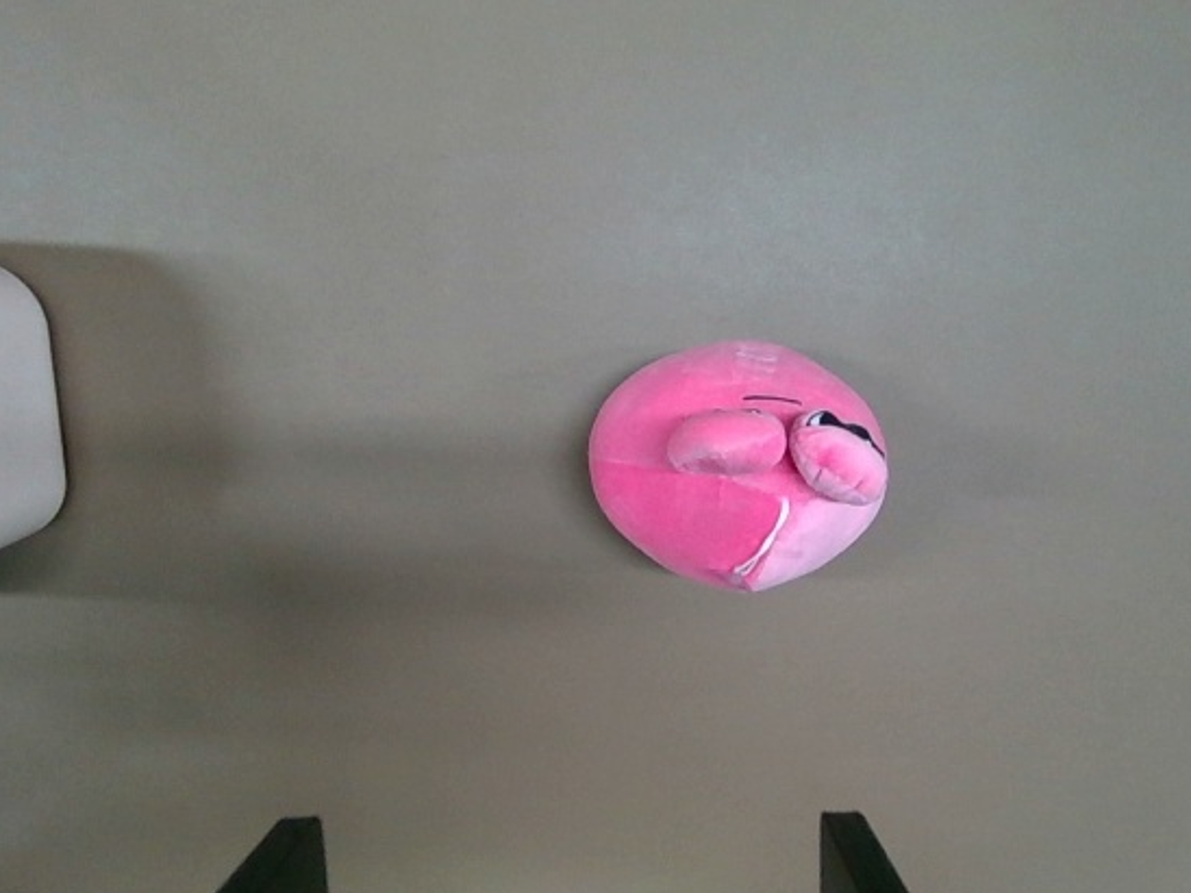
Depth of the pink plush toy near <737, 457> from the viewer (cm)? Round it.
About 42 cm.

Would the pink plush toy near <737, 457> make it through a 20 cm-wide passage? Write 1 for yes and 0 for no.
1

